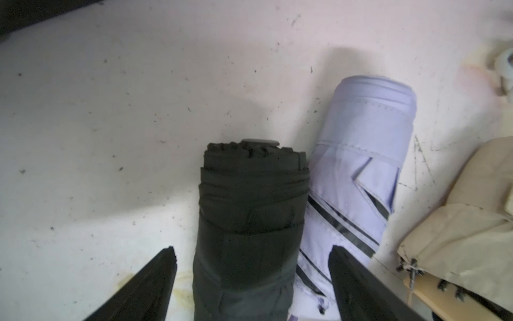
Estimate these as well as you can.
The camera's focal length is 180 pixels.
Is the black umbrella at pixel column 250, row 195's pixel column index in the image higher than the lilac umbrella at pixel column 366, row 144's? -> No.
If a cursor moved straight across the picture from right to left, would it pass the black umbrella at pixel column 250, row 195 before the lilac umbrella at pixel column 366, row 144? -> No.
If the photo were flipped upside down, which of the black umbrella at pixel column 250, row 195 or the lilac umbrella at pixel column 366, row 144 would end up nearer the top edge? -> The black umbrella.
